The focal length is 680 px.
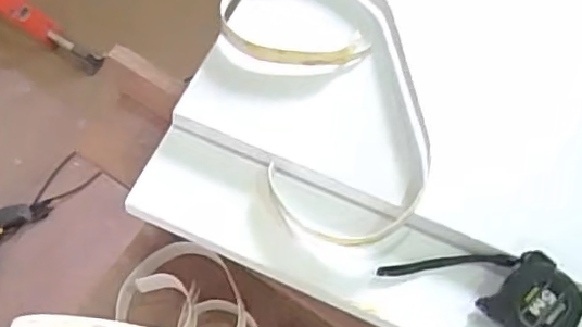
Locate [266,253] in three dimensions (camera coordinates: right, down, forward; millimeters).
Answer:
(-22, 80, 600)

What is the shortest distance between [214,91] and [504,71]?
34.2 cm

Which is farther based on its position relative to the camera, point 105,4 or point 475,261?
point 105,4

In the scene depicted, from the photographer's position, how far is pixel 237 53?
67.0 cm

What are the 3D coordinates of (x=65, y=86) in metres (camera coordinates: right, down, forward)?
(-0.547, -0.187, 1.632)

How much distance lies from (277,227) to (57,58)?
1.234 meters

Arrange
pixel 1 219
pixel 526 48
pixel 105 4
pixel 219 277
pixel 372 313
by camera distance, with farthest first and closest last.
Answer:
pixel 105 4
pixel 1 219
pixel 526 48
pixel 219 277
pixel 372 313

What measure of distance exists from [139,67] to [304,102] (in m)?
0.184

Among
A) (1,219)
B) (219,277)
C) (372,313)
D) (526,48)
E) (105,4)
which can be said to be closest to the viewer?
(372,313)

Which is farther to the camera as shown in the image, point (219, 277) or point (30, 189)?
point (30, 189)

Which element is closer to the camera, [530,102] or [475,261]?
[475,261]

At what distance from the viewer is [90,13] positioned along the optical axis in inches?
87.90

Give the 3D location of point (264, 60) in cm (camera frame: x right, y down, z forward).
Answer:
(-2.6, -9.9, 66.7)

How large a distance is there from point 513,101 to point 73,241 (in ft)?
3.362

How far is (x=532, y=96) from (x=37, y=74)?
1.249m

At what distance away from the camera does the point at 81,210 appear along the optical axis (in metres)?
1.496

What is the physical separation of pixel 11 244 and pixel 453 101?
3.473 feet

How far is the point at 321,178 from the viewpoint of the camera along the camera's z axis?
63.3 centimetres

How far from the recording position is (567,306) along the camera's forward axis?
56.1 cm

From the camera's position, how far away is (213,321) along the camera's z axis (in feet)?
2.235

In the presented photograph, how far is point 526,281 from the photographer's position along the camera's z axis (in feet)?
1.884

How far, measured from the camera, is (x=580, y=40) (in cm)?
75.2

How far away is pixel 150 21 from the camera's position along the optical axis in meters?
2.147
